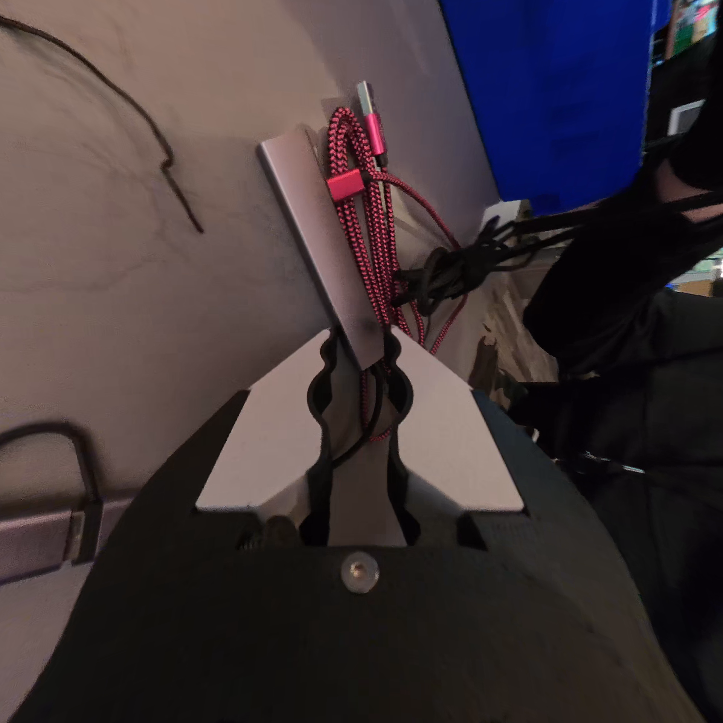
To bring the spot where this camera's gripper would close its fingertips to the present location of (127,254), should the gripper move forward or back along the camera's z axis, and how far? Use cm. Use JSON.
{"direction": "back", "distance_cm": 5.9}

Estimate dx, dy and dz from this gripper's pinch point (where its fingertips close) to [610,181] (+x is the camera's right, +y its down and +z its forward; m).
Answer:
(0.196, -0.126, 0.087)

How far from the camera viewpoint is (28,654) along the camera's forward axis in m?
0.085

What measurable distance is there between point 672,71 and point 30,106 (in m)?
2.575

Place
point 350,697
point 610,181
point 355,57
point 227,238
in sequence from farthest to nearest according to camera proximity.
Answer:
1. point 610,181
2. point 355,57
3. point 227,238
4. point 350,697

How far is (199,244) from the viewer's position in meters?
0.107

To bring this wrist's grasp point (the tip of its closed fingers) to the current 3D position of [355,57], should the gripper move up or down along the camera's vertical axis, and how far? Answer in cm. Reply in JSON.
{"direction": "up", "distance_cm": 13.4}

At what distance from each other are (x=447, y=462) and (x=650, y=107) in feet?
7.952

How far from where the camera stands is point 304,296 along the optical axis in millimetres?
142

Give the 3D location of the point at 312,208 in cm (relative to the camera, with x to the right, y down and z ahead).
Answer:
(-2.2, -6.7, 13.3)

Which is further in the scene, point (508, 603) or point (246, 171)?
point (246, 171)

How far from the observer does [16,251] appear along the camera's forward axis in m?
0.076

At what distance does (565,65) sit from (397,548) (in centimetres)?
28.7

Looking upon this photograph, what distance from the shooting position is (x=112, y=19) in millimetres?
85

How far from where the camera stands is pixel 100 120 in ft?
0.280

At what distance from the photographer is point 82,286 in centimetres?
8.6

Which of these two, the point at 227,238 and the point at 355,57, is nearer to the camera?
the point at 227,238

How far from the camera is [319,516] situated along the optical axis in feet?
0.524

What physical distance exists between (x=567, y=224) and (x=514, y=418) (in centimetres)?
24.7

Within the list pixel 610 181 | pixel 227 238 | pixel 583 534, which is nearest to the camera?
pixel 583 534

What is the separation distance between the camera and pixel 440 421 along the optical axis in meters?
0.083

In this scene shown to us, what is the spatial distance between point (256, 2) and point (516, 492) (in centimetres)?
18.3

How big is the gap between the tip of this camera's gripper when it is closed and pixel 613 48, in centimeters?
22.2

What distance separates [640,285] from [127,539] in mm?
374

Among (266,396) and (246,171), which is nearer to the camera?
(266,396)

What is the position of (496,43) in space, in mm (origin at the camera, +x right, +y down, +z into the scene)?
(88, -208, 198)

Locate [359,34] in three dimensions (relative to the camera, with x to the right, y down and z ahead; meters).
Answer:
(-0.001, -0.162, 0.150)
